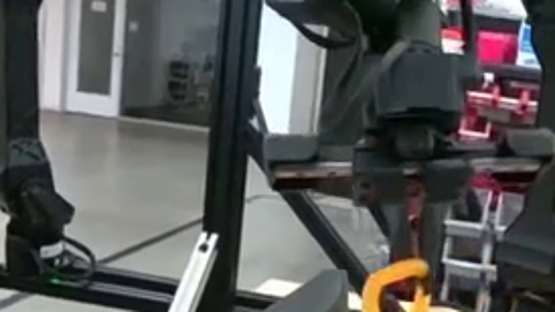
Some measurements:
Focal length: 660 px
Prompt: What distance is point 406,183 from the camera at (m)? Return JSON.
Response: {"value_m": 0.39}

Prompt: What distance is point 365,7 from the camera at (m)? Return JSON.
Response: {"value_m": 0.39}

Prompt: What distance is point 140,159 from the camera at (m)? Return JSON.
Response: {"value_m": 5.05}

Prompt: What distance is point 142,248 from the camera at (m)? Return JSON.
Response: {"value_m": 3.34}

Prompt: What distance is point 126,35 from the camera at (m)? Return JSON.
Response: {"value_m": 5.33}

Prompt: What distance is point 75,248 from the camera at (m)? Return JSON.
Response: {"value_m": 0.88}

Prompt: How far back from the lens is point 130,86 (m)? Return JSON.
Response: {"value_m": 5.38}

